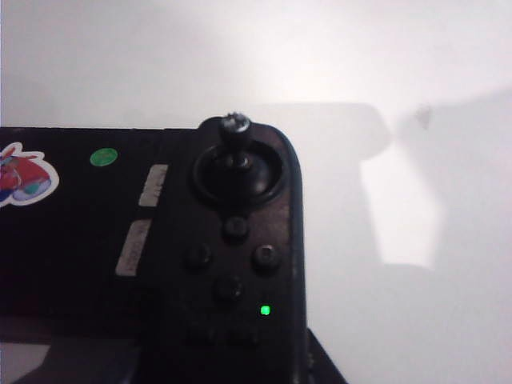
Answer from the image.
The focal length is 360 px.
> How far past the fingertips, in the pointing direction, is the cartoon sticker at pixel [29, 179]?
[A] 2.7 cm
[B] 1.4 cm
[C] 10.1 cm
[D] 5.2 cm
[D] 5.2 cm
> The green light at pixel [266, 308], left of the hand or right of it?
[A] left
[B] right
[B] right
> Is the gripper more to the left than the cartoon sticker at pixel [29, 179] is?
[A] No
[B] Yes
[A] No
